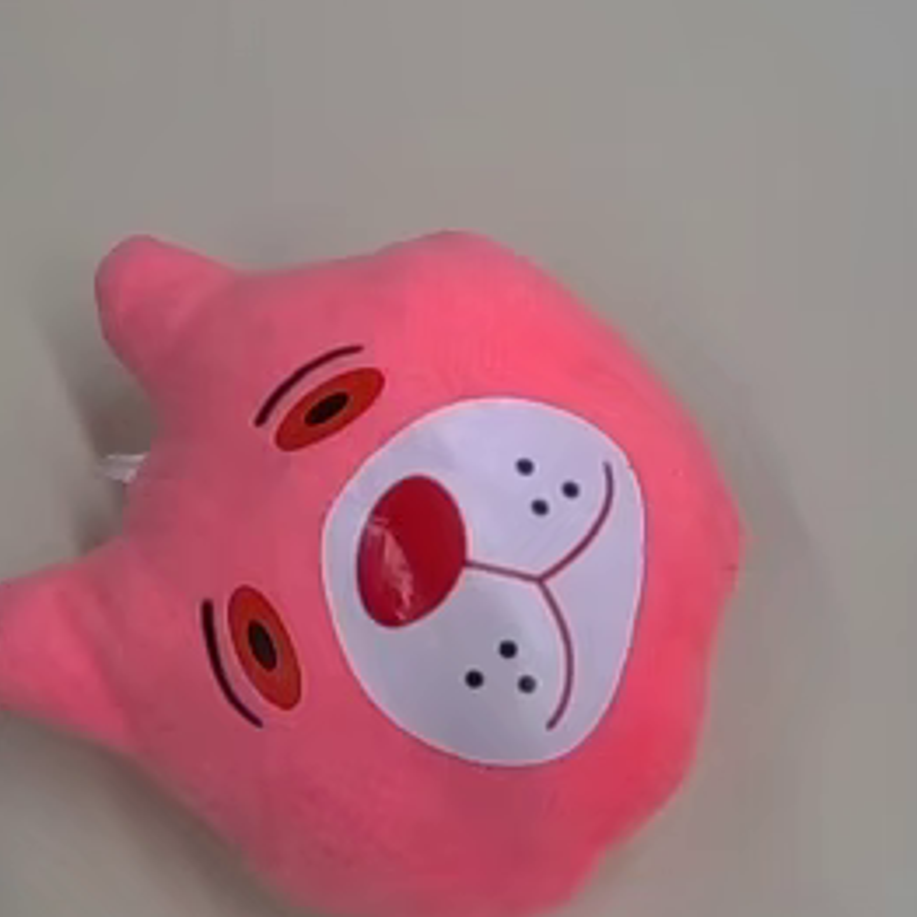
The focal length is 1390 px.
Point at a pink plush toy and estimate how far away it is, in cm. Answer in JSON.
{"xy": [397, 610], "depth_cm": 17.9}
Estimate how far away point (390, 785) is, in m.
0.178
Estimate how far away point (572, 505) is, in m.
0.184
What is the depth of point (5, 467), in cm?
25.2
